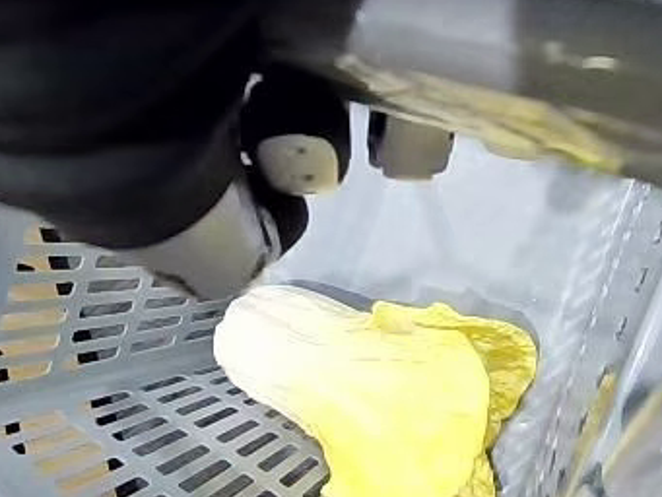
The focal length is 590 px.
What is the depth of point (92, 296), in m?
0.30
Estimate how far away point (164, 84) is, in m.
0.06
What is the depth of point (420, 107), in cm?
6.6
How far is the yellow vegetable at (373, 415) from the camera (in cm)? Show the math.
Physical span ≈ 13.8 cm
Endpoints: (230, 377), (487, 445)
Span in pixels = √((487 − 230)² + (445 − 377)²) = 266 px
Depth = focal length × physical span / span in pixels = 590 × 13.8 / 266 = 30.6 cm
